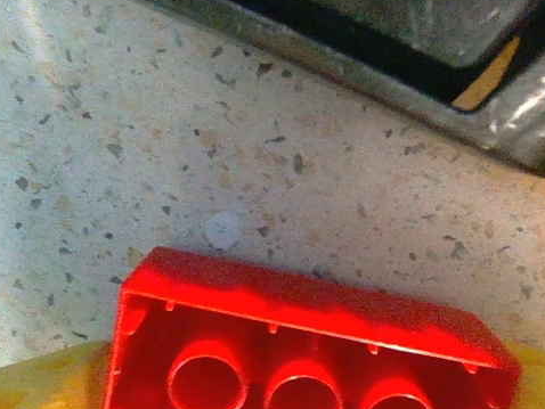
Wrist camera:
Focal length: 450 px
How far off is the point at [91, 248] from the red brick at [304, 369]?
0.050 m
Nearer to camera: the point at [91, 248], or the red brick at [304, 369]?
The red brick at [304, 369]
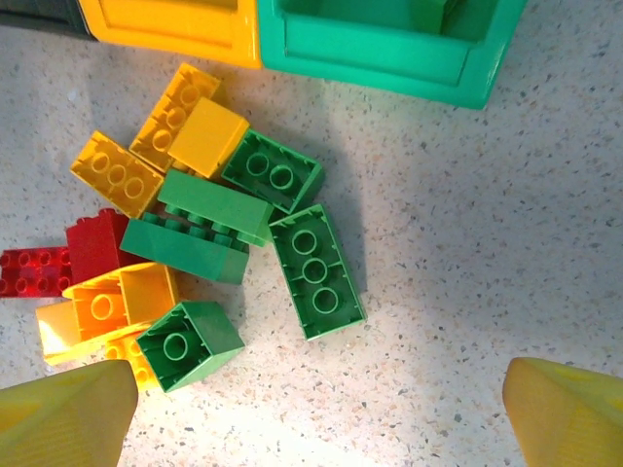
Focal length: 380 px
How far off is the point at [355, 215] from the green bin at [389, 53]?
0.084 m
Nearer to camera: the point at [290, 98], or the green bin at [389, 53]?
The green bin at [389, 53]
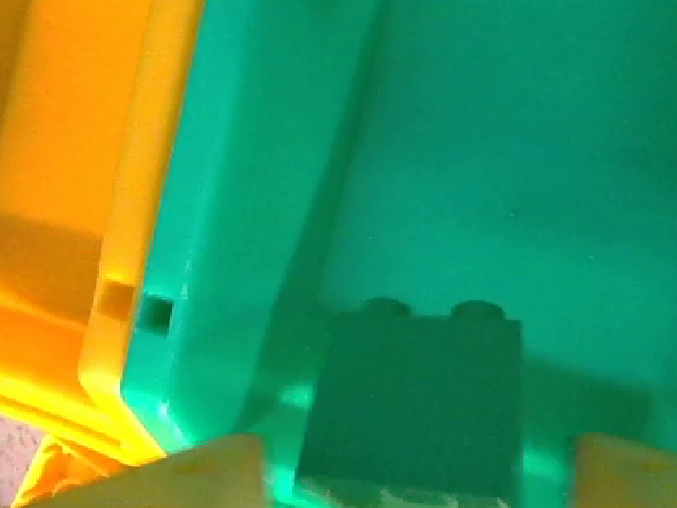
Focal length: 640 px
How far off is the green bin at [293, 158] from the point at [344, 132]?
0.034 m
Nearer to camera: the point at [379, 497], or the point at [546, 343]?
The point at [379, 497]
